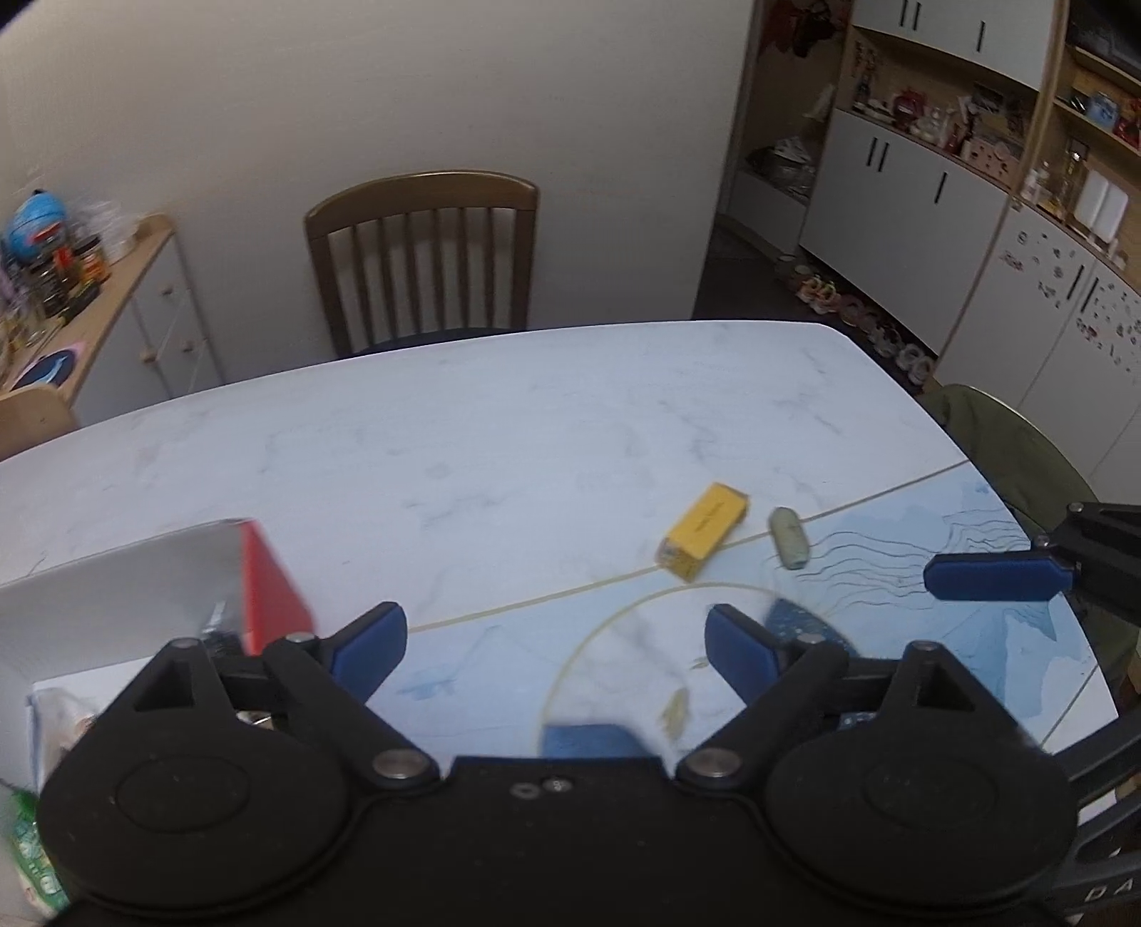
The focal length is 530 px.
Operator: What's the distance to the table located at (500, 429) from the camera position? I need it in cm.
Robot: Maybe 44.7 cm.
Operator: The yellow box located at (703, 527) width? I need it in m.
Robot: Somewhere near 0.034 m.
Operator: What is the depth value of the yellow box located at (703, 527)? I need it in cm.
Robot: The yellow box located at (703, 527) sits about 35.4 cm away.
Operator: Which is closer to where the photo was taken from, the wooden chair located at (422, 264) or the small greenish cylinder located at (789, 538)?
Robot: The nearer one is the small greenish cylinder.
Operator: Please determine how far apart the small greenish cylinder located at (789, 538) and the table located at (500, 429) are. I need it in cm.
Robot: Roughly 25.0 cm.
